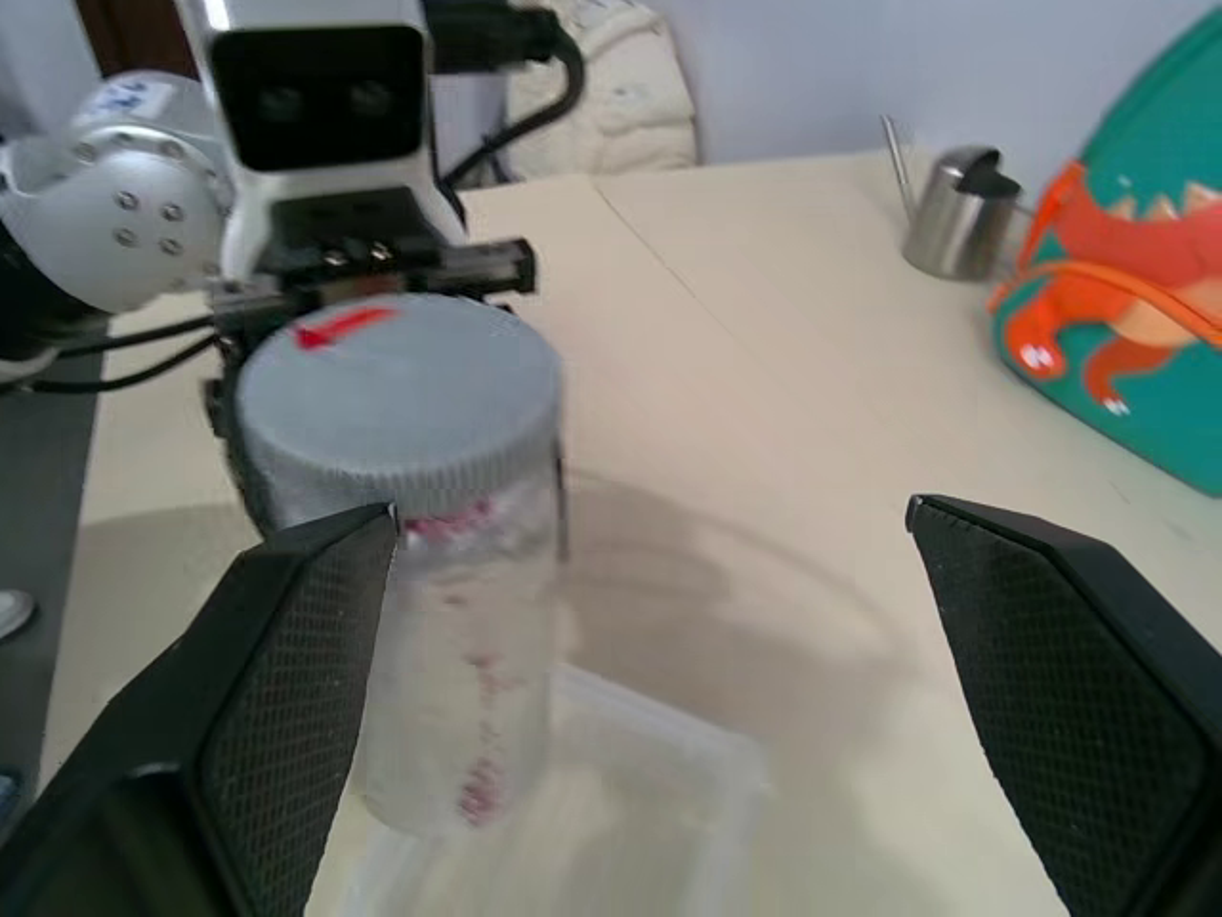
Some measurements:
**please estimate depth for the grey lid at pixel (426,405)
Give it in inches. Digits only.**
4

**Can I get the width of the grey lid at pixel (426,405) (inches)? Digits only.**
2

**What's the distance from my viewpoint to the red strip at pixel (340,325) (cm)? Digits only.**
13

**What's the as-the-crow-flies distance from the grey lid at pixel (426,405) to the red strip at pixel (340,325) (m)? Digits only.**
0.03

